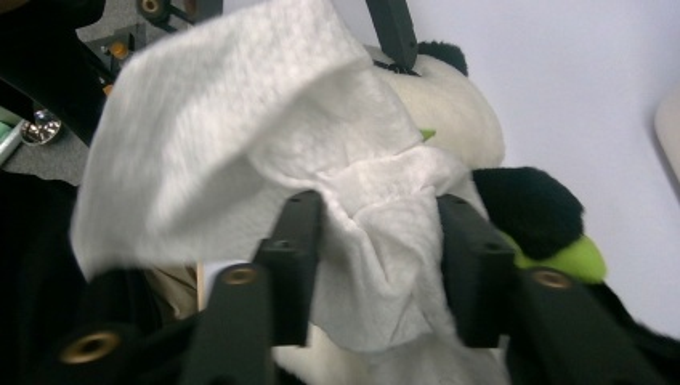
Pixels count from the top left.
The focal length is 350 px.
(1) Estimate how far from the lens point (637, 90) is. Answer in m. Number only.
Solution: 0.250
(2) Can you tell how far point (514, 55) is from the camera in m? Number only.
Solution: 0.274
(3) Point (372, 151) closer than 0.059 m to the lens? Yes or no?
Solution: No
